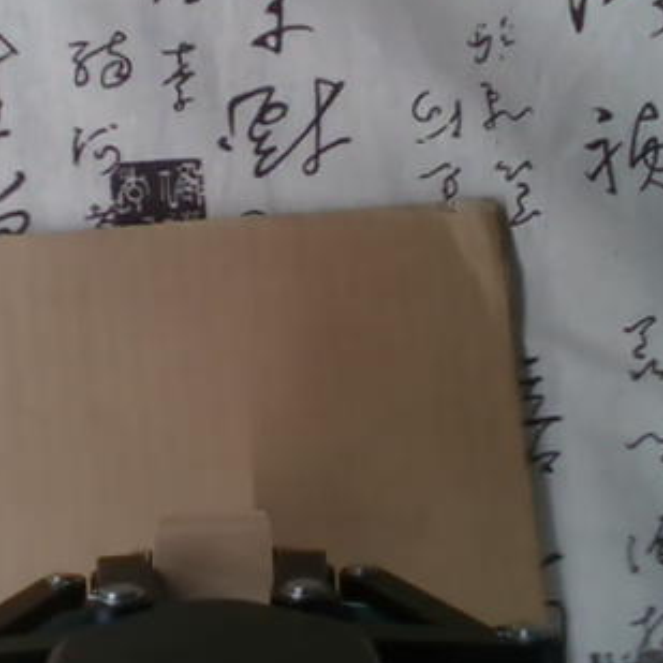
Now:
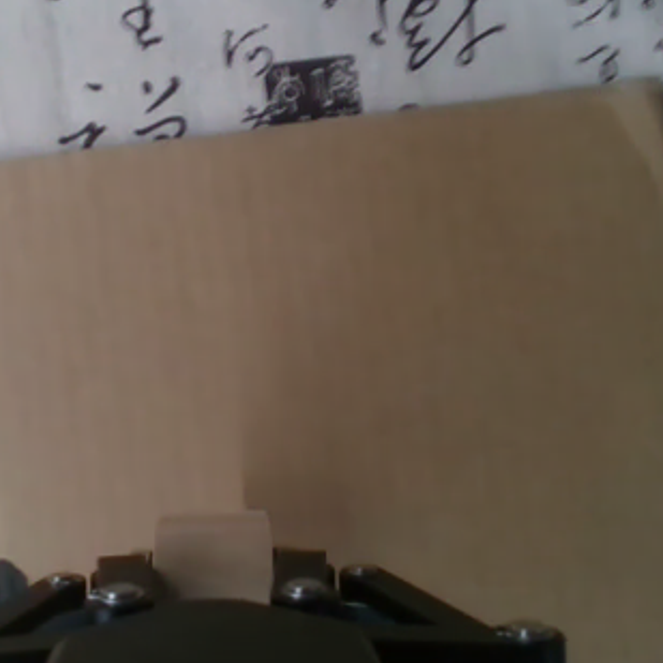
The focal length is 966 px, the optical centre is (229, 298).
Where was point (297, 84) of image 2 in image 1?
[141, 185]
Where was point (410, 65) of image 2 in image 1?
[256, 172]
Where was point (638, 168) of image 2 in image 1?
[472, 287]
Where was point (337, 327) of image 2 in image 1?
[166, 432]
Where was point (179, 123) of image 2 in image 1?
[22, 218]
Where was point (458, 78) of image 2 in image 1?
[302, 187]
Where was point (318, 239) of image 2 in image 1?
[152, 343]
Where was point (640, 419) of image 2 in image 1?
[460, 538]
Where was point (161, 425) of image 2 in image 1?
out of view
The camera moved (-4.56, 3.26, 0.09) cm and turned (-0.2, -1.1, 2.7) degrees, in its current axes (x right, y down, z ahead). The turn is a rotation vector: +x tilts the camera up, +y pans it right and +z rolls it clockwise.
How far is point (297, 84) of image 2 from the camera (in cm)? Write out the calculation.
Match in image 1: (141, 185)
Lens distortion: small
Without the rotation = (141, 185) rotated by (0.2, 1.1, -2.7) degrees = (154, 186)
Parallax in x = 154 - 297 = -143 px
Pixels from centre = 154 - 229 = -75 px
Depth = (focal length * move right - pixels from centre * move ahead) / parallax = (966 * (-4.56) - (-75) * 0.09) / (-143) = (-4404.96 - (-6.75)) / (-143) = -4398.21 / (-143) = 30.8 cm
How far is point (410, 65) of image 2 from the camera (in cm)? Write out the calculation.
Match in image 1: (256, 172)
Lens distortion: small
Without the rotation = (256, 172) rotated by (0.2, 1.1, -2.7) degrees = (269, 167)
Parallax in x = 269 - 410 = -141 px
Pixels from centre = 269 - 229 = 40 px
Depth = (focal length * move right - pixels from centre * move ahead) / parallax = (966 * (-4.56) - 40 * 0.09) / (-141) = (-4404.96 - 3.6) / (-141) = -4408.56 / (-141) = 31.3 cm
